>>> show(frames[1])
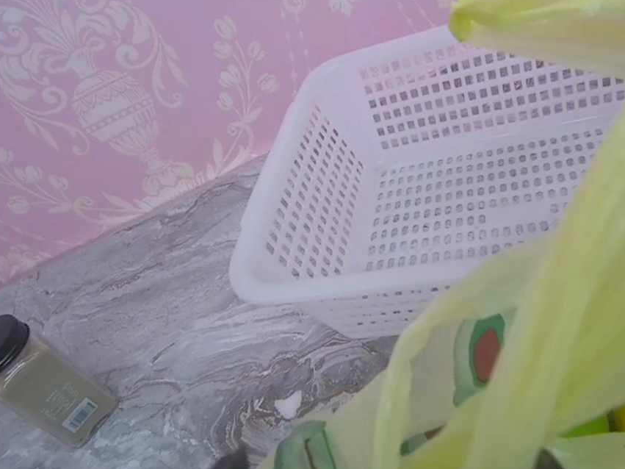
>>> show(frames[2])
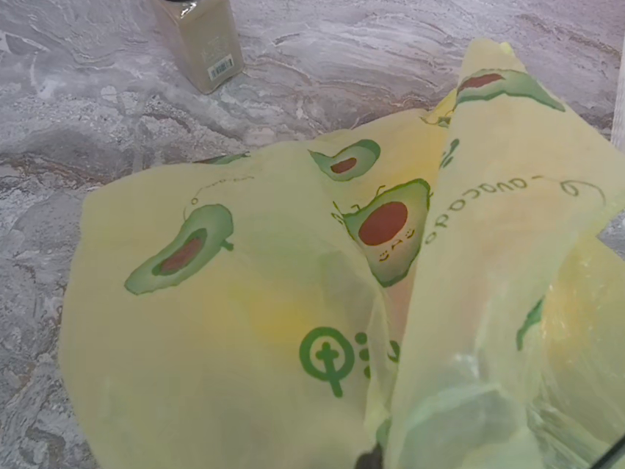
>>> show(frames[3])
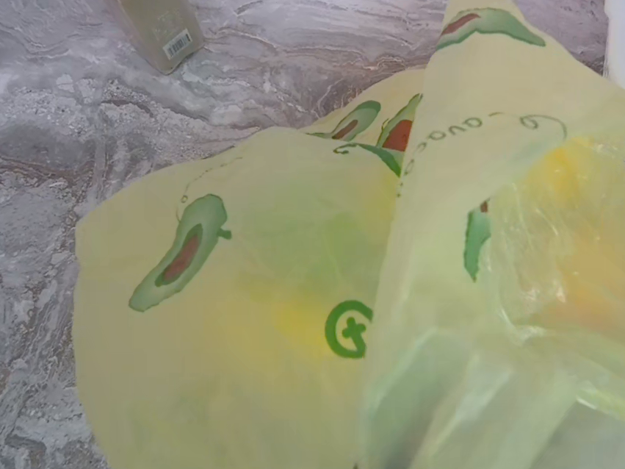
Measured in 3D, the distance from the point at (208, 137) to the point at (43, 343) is 162mm.
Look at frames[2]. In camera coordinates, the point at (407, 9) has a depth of 435mm.
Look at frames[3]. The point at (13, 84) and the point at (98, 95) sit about 63mm from each other.
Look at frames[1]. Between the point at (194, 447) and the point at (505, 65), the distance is 378mm.
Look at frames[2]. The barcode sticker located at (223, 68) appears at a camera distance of 396mm.
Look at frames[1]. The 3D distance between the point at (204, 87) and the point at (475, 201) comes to 344mm.
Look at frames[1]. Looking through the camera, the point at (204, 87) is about 587mm away.
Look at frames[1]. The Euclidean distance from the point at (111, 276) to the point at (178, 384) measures 194mm.
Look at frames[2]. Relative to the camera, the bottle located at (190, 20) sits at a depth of 338mm.
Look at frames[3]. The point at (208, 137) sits 375mm from the camera.
